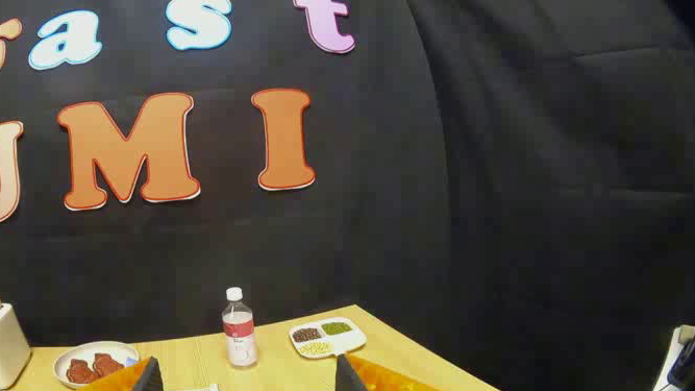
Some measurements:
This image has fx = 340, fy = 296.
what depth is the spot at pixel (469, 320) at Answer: Depth: 978mm.
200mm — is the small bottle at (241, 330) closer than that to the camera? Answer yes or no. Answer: no
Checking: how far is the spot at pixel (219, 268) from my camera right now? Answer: The depth is 790mm.
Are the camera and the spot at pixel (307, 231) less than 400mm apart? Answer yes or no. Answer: no
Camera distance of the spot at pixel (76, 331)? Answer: Close to 604mm.
